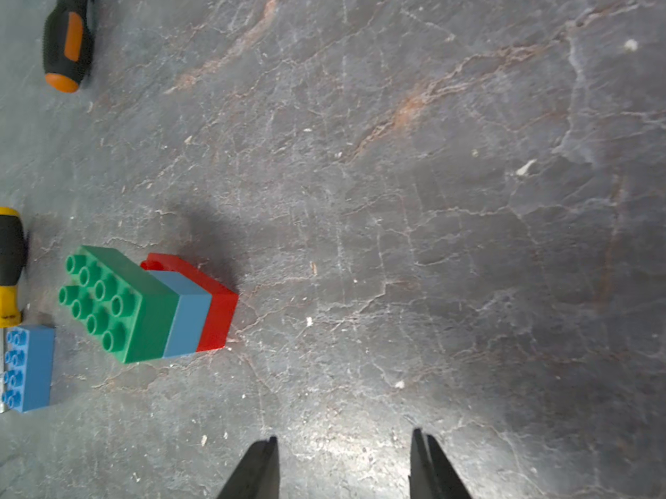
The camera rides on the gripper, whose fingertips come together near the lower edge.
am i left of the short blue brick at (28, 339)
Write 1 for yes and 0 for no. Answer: 0
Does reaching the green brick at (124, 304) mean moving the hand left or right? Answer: Should be left.
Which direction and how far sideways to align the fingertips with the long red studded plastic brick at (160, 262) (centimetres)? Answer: That's 10.4 centimetres to the left.
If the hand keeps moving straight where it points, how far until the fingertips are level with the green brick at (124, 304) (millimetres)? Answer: Roughly 78 millimetres ahead of the tips.
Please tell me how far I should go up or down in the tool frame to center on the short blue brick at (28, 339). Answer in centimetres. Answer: Move 10.3 centimetres down.
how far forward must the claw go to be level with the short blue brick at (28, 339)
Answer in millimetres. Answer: It's 185 millimetres.
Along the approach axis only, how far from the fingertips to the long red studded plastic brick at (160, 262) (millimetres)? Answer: 120 millimetres from the fingertips.
